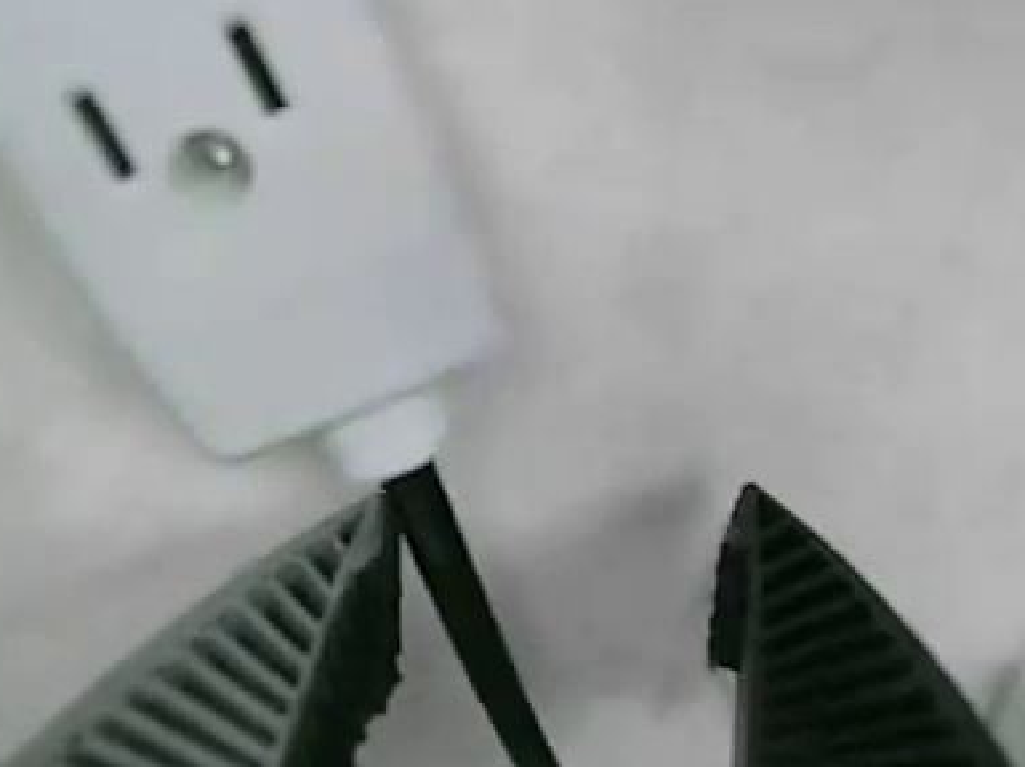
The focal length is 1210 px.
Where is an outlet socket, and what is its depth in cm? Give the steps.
Pixel: (193, 121)
Edges: (33, 198), (385, 39)
Size in pixels = √((385 - 33)² + (198 - 39)²) = 386 px
Actual size ≈ 3.3 cm
Distance = focal length · actual size / size in pixels = 1210 · 3.3 / 386 = 10.3 cm
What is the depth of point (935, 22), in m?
0.109
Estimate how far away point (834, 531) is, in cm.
13.6
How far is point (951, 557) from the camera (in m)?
0.140
